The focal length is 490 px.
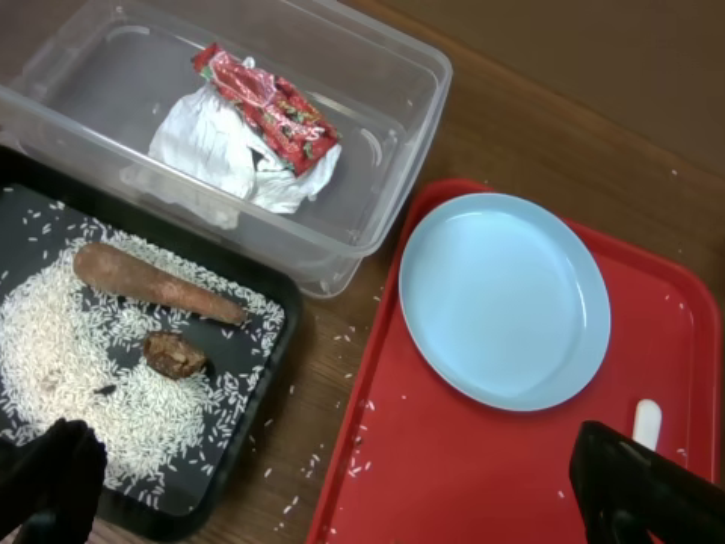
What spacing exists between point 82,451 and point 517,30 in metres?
0.529

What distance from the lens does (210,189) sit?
1.014 feet

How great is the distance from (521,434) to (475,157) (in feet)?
0.828

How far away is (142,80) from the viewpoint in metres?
0.425

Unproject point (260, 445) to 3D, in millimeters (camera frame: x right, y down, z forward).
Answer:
(-73, 124, 347)

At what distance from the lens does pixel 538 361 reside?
410mm

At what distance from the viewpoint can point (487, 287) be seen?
1.391 ft

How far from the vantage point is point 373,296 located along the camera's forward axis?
0.404 metres

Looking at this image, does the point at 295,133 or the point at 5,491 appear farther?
the point at 295,133

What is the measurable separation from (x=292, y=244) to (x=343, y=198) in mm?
100

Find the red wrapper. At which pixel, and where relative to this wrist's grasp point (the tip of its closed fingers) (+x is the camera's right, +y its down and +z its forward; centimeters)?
(269,109), offset (-7.2, -16.9, 31.0)

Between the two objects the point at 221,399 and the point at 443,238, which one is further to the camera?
the point at 443,238

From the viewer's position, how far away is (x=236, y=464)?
33.9 cm

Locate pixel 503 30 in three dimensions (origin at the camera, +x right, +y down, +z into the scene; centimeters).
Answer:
(14.1, -24.2, 49.7)

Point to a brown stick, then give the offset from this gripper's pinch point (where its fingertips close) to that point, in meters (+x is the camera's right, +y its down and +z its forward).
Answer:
(157, 284), offset (-0.141, -0.025, 0.250)

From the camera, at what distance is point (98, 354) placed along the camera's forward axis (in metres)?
0.340

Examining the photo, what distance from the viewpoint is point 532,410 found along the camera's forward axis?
1.245 feet

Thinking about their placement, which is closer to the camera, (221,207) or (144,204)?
(221,207)

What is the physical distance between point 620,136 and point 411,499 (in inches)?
16.59
